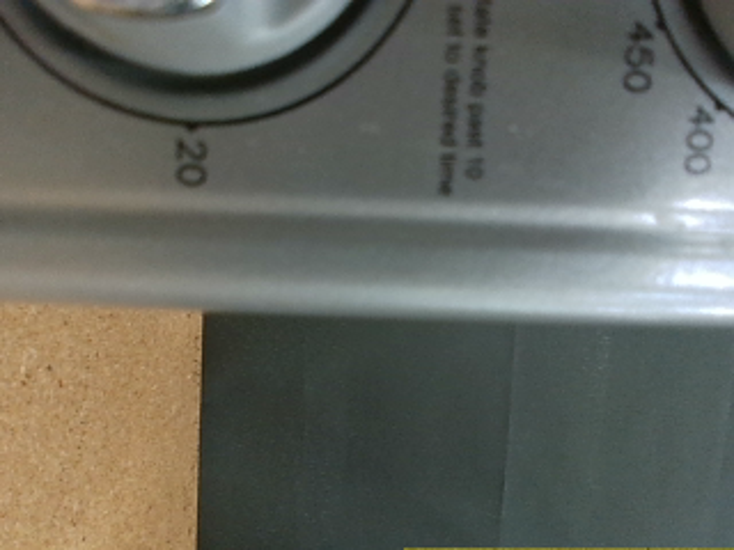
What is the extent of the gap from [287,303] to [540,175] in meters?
0.027

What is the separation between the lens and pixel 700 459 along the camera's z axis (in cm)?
41.7

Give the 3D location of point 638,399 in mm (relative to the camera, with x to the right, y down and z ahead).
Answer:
(154, 76, 417)

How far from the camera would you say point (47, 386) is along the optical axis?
0.262 meters

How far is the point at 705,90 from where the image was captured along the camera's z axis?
0.216ft

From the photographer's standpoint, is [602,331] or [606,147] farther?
[602,331]

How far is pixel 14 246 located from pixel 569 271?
5.2cm

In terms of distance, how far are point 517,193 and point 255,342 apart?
39.1 centimetres

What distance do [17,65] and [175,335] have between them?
1.127ft

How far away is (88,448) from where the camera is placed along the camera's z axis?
0.298 m

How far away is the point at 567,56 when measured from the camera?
6.5 cm

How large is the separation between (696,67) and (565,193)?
17 mm

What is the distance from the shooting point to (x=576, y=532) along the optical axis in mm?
432

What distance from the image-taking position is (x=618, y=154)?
2.59 inches

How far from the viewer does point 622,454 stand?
42.2 centimetres

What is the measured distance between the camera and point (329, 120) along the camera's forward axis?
0.064 meters

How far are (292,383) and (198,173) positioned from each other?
1.274 ft

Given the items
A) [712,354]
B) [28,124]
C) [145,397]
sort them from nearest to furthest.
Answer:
1. [28,124]
2. [145,397]
3. [712,354]

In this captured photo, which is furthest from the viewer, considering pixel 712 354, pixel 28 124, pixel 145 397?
pixel 712 354

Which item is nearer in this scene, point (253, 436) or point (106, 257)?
point (106, 257)

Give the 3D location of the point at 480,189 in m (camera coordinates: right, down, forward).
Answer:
(0.010, -0.008, 0.065)

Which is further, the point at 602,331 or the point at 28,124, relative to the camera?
the point at 602,331

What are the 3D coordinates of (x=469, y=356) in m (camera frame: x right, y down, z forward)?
(0.056, 0.051, 0.427)
